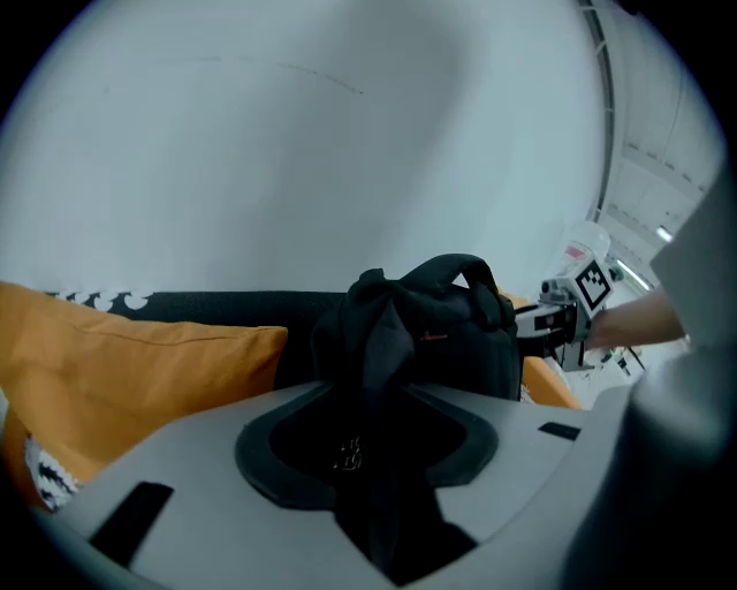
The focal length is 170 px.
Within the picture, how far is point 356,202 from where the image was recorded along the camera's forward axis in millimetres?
201

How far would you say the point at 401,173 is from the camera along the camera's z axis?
7.89 inches

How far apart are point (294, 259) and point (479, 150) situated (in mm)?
349

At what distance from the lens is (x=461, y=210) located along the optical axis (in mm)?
282

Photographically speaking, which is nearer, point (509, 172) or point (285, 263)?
point (285, 263)

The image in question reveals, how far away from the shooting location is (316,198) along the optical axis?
18.1 centimetres

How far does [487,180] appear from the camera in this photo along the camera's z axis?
26.4 centimetres

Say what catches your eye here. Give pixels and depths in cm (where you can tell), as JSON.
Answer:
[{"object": "strap", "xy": [374, 382]}, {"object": "pale wall", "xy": [289, 140], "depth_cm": 13.8}]

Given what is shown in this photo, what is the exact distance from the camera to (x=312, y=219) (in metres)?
0.192

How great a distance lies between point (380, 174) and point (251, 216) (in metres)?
0.161

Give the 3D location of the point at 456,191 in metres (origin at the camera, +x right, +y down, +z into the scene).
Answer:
(0.149, -0.174, 0.251)

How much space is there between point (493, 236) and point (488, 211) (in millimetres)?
81

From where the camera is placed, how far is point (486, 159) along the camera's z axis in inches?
9.14

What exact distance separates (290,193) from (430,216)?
0.208 m

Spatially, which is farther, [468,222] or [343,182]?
[468,222]

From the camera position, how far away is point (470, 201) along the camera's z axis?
27.7 cm

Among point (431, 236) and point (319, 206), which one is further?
point (431, 236)

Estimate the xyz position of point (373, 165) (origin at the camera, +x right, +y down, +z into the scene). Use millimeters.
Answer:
(6, -158, 184)
